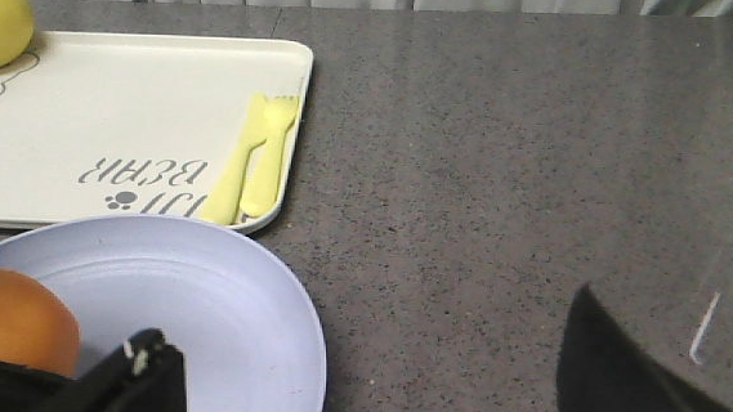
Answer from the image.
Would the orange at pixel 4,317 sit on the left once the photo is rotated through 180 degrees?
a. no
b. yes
a
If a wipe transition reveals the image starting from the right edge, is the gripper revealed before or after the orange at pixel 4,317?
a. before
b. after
a
